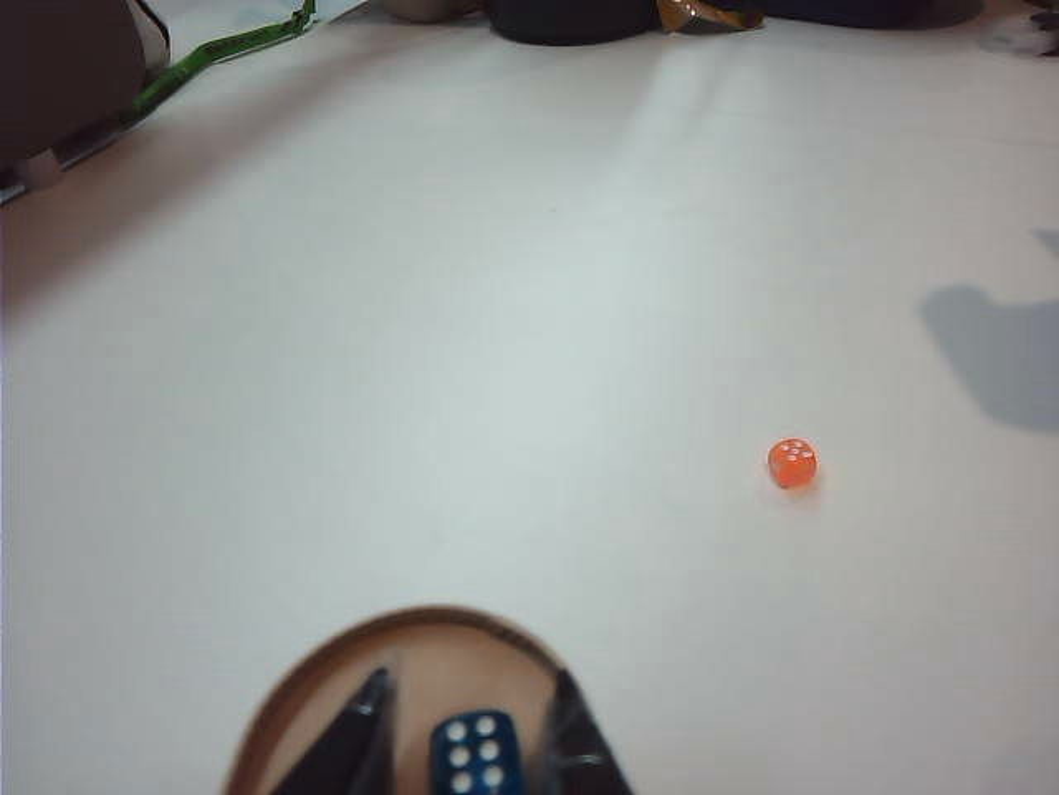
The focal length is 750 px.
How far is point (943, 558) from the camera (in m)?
0.231
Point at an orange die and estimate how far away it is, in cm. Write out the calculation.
Position in the image: (791, 456)
Edge pixels: (768, 463), (816, 463)
Span in the image = 816 - 768 = 48 px
Actual span ≈ 1.5 cm
Depth = focal length × actual span / span in the image = 750 × 1.5 / 48 = 23.4 cm
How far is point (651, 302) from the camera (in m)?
0.338
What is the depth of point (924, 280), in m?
0.336
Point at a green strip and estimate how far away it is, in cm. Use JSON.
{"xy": [215, 50], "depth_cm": 61.3}
